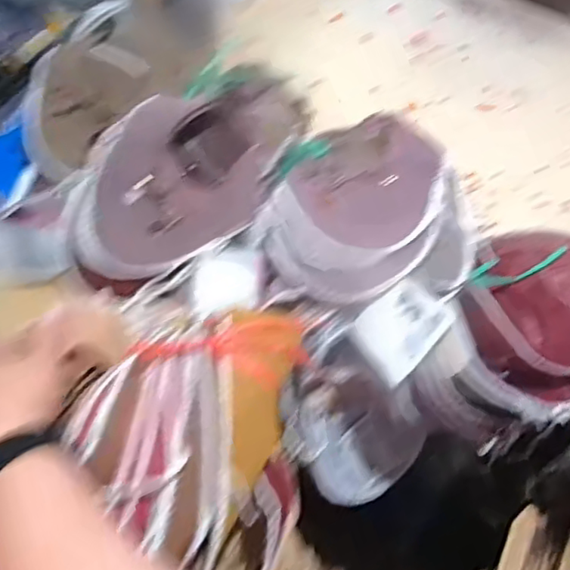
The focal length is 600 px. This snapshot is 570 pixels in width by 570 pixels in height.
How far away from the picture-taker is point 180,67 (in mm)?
816

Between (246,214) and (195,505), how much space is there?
311 millimetres

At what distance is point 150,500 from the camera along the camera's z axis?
434mm

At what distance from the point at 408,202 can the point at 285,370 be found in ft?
0.700

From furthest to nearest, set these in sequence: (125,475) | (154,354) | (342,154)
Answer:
(342,154) → (154,354) → (125,475)

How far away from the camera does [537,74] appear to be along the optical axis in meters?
0.801

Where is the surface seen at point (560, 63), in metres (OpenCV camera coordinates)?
(0.403, -0.324, 0.803)

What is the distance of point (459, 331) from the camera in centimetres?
51.3

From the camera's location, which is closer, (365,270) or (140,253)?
(365,270)

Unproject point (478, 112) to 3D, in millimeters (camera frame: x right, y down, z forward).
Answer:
(273, -244, 795)

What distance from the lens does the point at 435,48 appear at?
86.6cm

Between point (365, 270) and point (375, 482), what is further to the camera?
point (375, 482)

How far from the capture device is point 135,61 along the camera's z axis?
32.00 inches

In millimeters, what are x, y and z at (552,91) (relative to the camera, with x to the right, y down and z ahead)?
(380, -274, 783)

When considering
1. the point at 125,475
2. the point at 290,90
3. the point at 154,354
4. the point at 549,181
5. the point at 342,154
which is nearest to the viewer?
the point at 125,475

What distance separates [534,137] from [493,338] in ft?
1.228

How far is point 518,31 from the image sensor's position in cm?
86.2

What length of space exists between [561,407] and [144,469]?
1.161 ft

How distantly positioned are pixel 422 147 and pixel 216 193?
0.227 m

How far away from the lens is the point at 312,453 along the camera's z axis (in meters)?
0.591

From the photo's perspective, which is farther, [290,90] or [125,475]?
[290,90]

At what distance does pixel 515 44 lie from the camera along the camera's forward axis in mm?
845
